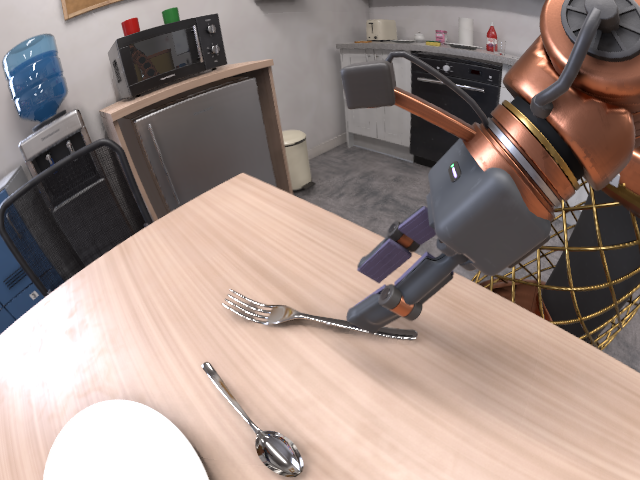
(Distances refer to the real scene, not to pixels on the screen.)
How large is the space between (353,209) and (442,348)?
59.46 inches

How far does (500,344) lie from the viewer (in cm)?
22.9

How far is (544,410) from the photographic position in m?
0.17

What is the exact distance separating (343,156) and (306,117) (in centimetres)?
44.4

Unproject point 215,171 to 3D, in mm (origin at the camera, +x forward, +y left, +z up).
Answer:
(1164, 445, 292)

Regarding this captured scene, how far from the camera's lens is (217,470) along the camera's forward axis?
0.17 meters

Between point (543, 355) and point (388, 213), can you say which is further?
point (388, 213)

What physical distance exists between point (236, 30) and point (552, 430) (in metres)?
2.04

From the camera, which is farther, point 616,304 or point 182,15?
point 182,15

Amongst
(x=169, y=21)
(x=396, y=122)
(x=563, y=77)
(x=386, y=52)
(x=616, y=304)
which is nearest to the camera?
(x=563, y=77)

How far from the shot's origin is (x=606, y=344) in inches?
19.48

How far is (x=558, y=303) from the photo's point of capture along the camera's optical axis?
703mm

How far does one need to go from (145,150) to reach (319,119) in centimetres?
161.2

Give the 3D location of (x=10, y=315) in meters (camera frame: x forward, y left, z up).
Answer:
(0.725, 1.366, -0.333)

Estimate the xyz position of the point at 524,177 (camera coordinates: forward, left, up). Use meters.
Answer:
(0.108, -0.093, 0.028)

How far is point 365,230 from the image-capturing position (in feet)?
1.25

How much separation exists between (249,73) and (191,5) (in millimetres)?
646

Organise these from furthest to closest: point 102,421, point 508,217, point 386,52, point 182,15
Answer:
point 386,52 → point 182,15 → point 102,421 → point 508,217

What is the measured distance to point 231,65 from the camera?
3.837 feet

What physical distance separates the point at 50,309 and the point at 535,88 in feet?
1.96

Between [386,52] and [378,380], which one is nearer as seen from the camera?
[378,380]

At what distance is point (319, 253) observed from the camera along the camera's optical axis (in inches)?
14.01

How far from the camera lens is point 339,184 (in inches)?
77.40
